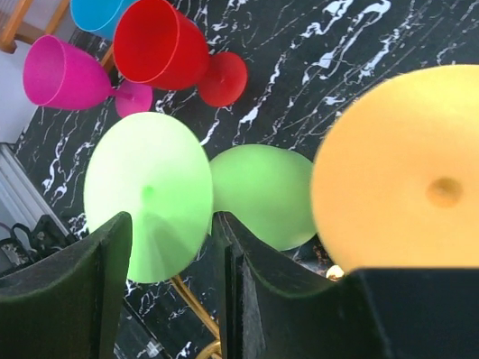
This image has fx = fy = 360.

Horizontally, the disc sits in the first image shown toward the left.
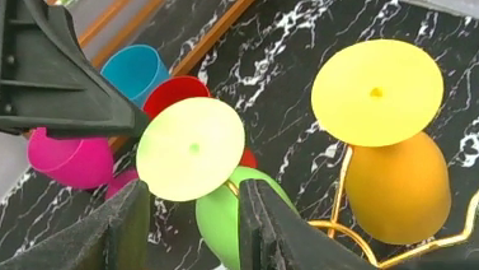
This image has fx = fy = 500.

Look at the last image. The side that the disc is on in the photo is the right.
